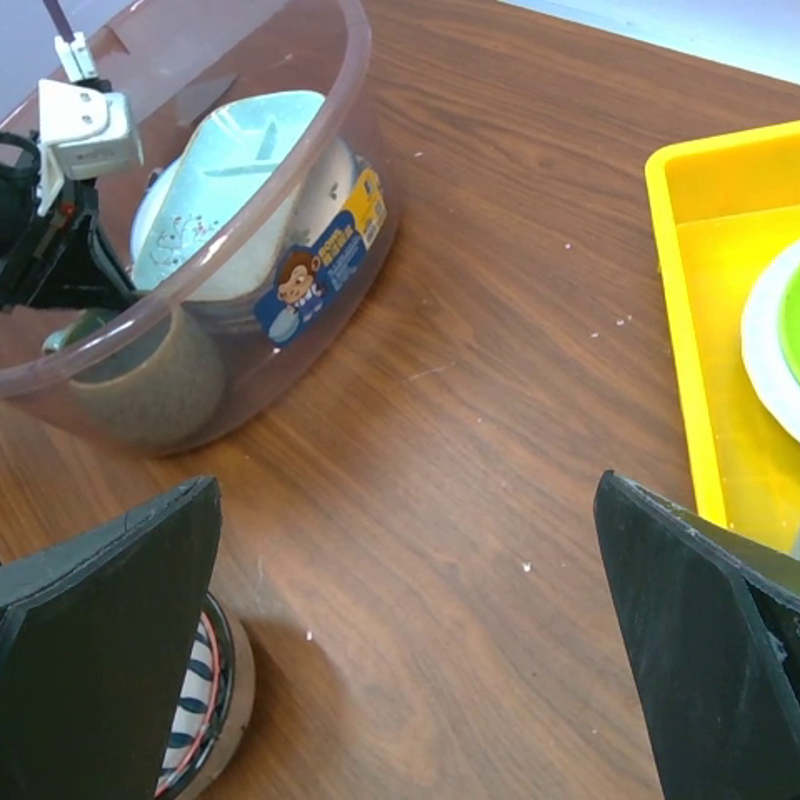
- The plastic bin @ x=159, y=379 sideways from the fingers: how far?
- 16.1 cm left.
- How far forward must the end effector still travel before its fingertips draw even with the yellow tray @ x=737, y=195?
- ~30.9 cm.
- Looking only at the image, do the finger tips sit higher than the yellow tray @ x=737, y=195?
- No.
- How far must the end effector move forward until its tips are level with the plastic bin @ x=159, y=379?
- ~20.1 cm.
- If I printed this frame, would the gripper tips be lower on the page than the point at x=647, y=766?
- No.
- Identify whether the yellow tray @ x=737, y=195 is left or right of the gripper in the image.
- Right.
